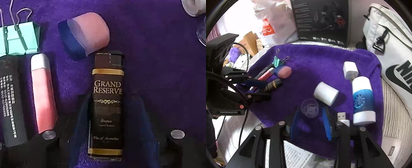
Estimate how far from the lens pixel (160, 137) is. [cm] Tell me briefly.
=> 7.8 cm or so.
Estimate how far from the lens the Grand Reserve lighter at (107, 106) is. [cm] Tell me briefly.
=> 12.1 cm or so.
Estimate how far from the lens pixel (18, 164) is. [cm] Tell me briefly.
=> 7.2 cm or so.
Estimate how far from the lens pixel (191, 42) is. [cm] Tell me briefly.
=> 14.3 cm or so.
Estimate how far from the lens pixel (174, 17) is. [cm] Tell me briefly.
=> 15.2 cm or so.
